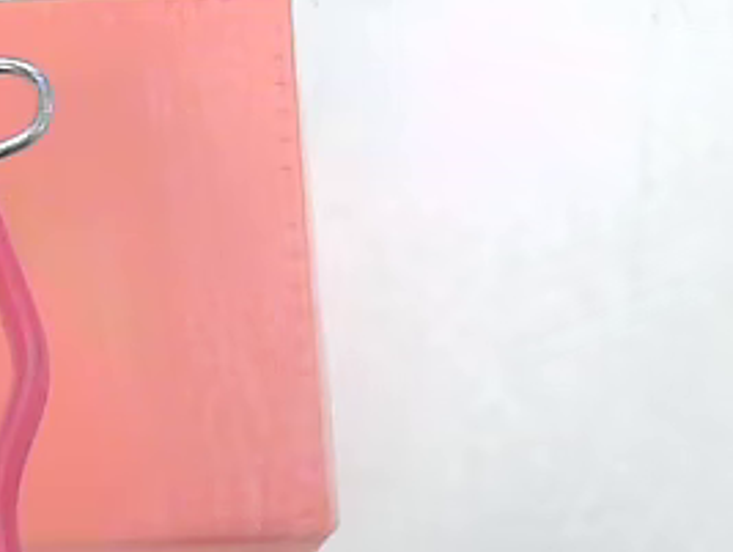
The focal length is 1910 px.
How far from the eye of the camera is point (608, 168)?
0.224 metres

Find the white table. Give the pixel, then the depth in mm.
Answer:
(679,358), 219 mm

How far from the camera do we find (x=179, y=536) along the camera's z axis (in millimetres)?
164

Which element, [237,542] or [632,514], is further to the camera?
[632,514]

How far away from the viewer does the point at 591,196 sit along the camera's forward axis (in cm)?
22.3

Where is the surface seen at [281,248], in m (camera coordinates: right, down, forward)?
(-0.008, -0.002, 0.169)

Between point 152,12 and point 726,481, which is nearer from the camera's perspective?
point 152,12

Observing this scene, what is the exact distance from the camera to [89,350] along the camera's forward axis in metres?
0.166

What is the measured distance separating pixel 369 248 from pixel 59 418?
6.3 cm

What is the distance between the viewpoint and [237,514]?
0.165 metres

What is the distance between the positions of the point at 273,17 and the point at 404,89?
5.4 cm

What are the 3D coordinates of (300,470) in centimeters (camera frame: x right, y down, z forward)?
(-0.6, 1.7, 16.6)

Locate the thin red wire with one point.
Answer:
[9, 418]

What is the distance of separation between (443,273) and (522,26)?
0.032 metres

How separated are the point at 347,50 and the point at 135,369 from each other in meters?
0.071

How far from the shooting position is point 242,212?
0.169 meters

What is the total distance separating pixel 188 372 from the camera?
0.545 ft

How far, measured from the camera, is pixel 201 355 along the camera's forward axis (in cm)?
16.7
